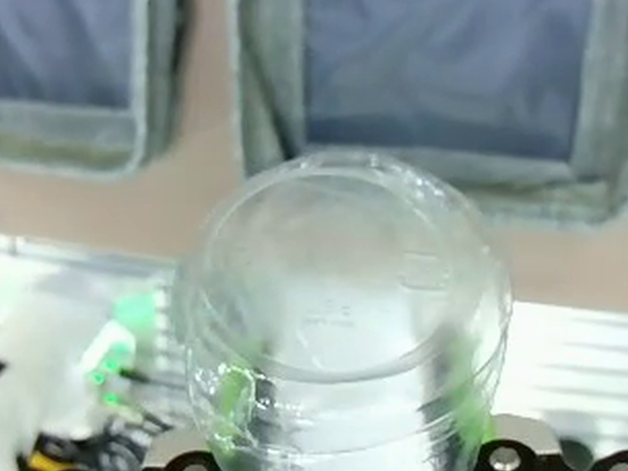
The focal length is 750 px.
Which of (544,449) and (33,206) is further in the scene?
(33,206)

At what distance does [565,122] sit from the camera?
0.545 meters

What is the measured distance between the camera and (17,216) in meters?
0.687

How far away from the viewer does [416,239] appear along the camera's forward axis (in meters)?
0.112

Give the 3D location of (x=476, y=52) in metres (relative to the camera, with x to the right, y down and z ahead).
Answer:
(0.121, -0.135, 0.541)

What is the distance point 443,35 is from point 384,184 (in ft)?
1.488

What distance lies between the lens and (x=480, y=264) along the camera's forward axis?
11.0 centimetres

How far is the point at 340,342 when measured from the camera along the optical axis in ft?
0.340

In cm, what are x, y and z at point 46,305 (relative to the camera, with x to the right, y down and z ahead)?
(-30.6, 8.3, 82.6)

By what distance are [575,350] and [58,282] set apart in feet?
1.945

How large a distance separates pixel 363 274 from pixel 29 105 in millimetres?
595

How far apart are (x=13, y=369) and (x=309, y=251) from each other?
0.688m

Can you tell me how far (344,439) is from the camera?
101 millimetres

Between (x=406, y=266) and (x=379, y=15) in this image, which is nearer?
(x=406, y=266)

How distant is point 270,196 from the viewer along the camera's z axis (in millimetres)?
120

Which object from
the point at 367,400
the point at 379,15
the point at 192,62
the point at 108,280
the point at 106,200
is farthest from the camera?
the point at 108,280

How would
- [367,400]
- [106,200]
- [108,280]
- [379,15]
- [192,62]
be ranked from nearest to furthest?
[367,400]
[379,15]
[192,62]
[106,200]
[108,280]

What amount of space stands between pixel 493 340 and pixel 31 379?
71.4 cm

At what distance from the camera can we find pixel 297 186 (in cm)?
12.0

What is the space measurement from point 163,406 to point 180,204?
1.117 ft

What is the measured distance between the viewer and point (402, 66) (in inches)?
21.90

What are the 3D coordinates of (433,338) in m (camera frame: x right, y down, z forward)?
(0.016, 0.014, 0.103)

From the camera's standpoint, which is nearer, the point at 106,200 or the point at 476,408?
the point at 476,408
